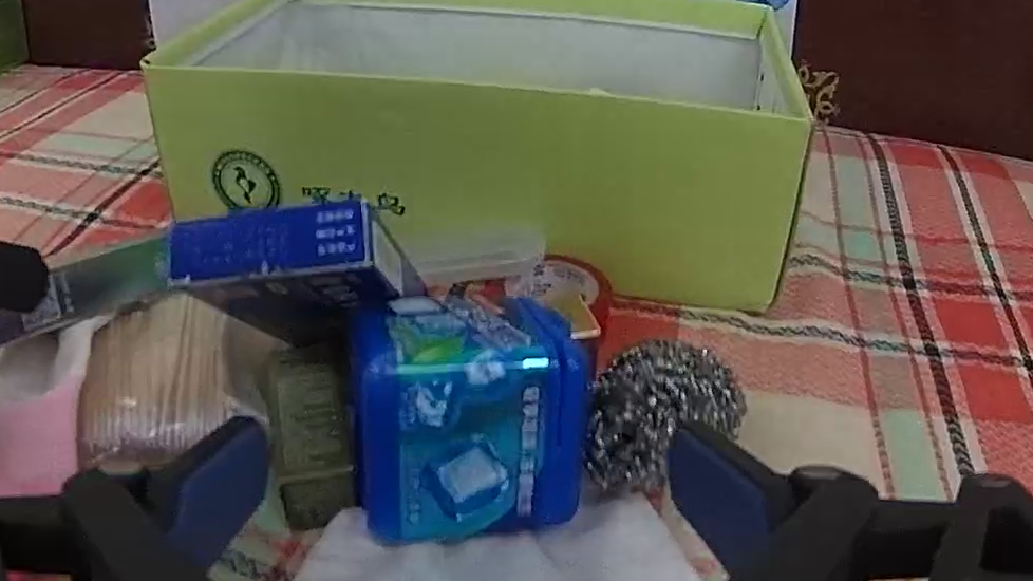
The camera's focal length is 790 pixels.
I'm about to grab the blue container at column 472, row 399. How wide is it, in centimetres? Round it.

6 centimetres.

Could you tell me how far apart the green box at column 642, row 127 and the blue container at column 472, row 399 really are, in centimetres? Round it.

13 centimetres.

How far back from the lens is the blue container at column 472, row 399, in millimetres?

186 millimetres.

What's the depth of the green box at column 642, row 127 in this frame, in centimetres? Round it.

28 centimetres.

